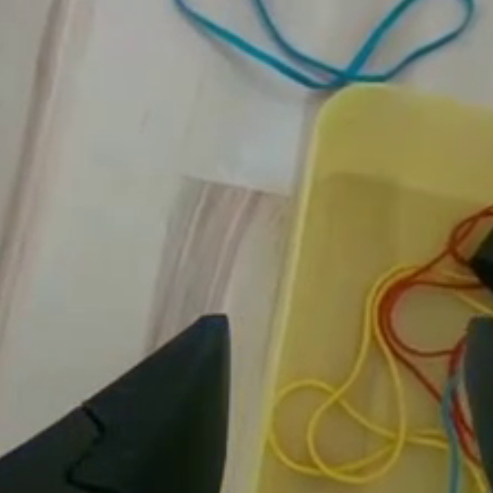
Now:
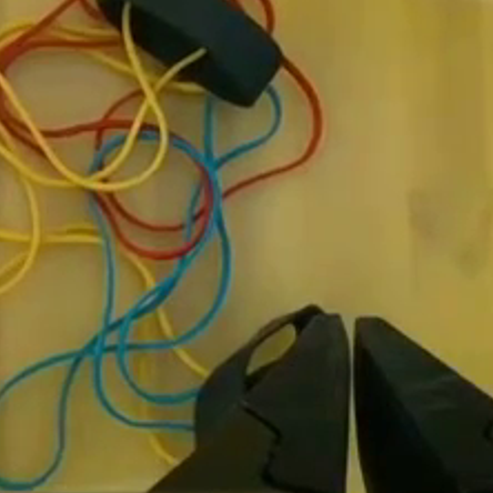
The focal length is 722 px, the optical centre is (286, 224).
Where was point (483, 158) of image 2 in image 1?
out of view
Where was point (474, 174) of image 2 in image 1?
out of view
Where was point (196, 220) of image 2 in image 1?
out of view
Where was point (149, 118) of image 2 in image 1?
out of view
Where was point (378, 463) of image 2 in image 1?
on the gripper
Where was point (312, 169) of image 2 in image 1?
out of view
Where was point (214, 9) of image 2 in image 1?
out of view
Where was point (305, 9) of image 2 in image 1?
out of view
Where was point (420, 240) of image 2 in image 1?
out of view
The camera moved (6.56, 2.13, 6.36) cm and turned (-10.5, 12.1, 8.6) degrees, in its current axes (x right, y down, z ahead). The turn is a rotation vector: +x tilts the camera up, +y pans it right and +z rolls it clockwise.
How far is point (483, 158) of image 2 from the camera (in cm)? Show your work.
In image 1: out of view, so can't triangulate
Estimated depth ~ 27.2 cm
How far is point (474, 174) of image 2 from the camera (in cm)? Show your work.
In image 1: out of view, so can't triangulate
Estimated depth ~ 26.9 cm
